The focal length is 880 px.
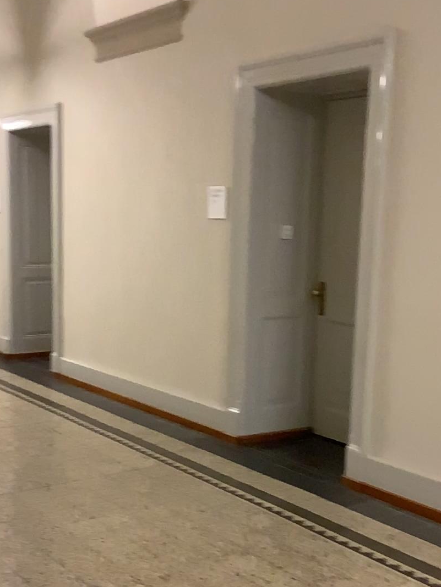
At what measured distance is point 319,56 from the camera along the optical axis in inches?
198

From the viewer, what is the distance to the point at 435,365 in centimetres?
457

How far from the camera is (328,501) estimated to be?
15.6ft

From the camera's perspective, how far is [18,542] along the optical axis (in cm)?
403

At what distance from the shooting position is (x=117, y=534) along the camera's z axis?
417cm

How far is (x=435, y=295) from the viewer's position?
457 cm

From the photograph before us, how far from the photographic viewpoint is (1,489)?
4823 mm

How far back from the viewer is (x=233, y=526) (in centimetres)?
433

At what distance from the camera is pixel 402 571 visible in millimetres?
3832
